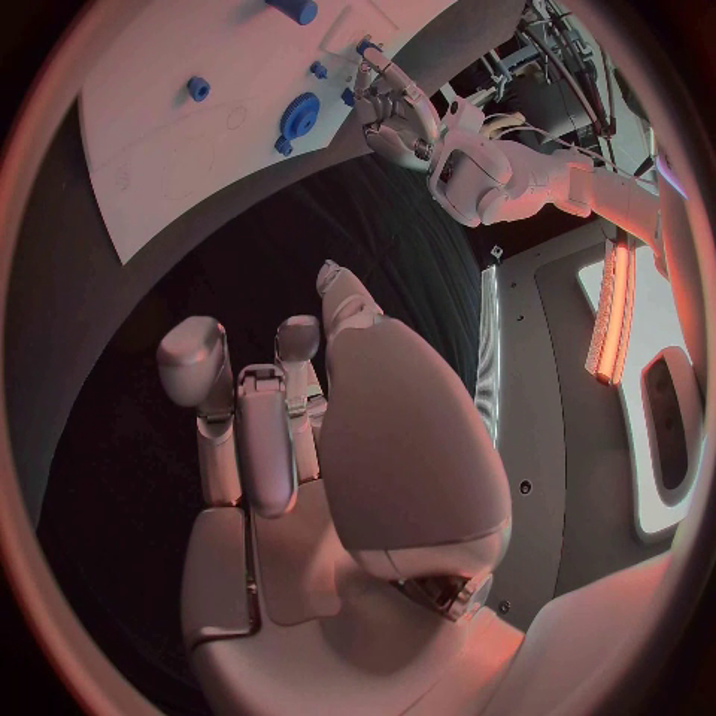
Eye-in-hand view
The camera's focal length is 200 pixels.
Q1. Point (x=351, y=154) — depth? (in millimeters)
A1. 488 millimeters

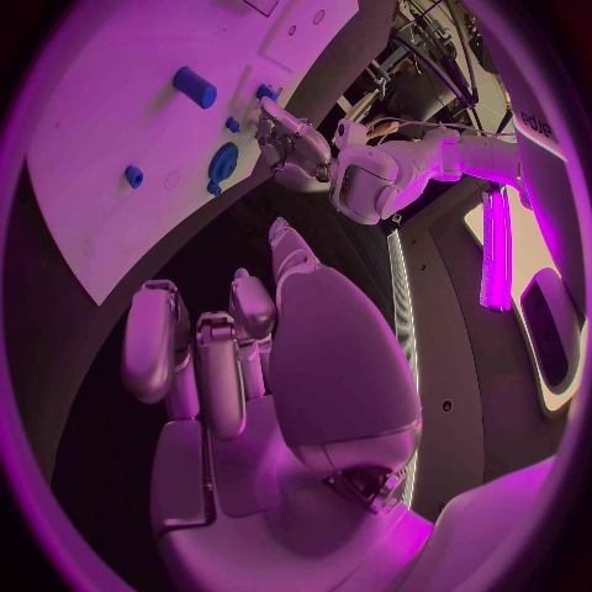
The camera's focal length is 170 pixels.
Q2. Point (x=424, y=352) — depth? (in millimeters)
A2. 1172 millimeters

